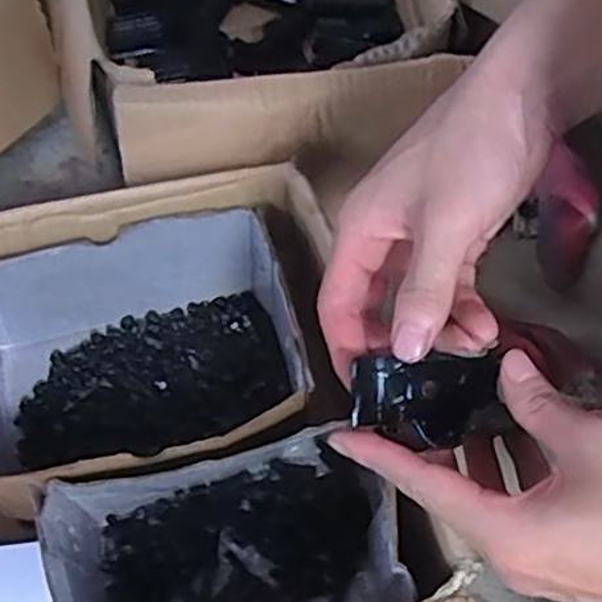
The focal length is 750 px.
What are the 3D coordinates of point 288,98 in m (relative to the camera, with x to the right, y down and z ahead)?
(-0.008, -0.140, 0.542)

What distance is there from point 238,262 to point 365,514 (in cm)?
19.7

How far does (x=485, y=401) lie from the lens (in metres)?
0.36

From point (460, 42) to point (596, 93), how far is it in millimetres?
286

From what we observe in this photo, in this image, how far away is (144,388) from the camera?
1.730ft

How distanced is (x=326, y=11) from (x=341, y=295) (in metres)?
0.46

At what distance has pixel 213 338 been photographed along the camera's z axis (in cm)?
55.1

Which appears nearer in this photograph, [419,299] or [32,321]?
[419,299]

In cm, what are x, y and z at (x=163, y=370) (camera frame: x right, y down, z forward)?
(-9.8, 5.1, 53.8)

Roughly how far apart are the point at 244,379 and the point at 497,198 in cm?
25.5

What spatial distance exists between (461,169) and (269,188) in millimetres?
211

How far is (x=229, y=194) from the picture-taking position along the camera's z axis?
0.50 metres

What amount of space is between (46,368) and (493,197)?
360mm

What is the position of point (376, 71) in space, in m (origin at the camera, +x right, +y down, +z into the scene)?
(0.055, -0.160, 0.547)

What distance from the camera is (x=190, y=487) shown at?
47.6 centimetres

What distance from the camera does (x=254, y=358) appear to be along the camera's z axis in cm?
53.1

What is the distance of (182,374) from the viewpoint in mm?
536

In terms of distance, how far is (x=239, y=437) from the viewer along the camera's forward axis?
427 mm

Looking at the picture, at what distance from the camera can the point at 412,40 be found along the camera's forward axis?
1.883 ft

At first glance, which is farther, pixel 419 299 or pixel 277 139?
pixel 277 139
